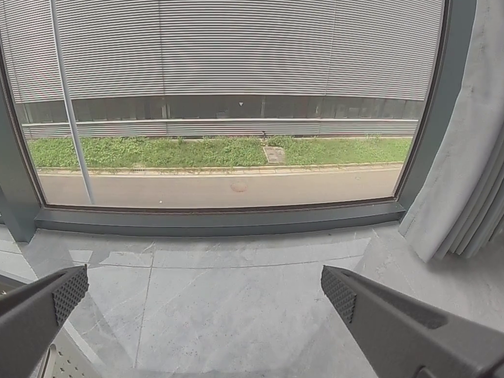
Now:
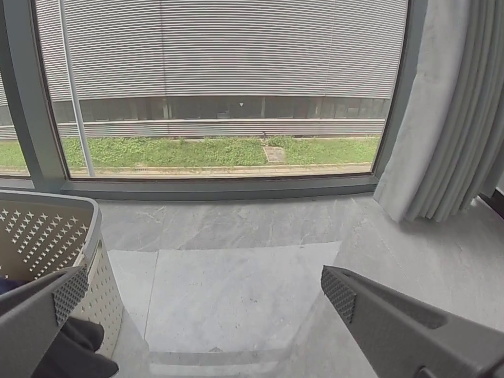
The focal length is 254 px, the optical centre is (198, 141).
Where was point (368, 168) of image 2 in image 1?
[387, 188]
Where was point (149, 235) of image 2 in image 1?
[134, 282]
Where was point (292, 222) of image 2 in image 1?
[307, 264]
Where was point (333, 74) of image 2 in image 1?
[359, 85]
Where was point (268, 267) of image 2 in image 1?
[278, 328]
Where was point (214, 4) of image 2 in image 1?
out of view
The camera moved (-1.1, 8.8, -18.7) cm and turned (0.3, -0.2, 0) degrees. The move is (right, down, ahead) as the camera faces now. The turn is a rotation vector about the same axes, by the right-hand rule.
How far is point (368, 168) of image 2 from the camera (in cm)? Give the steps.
Match in image 1: (387, 188)
Lens distortion: too large to triangulate
Depth ≈ 107.8 cm
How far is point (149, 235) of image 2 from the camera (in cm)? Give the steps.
Match in image 1: (134, 282)
Lens distortion: too large to triangulate
Depth ≈ 86.5 cm
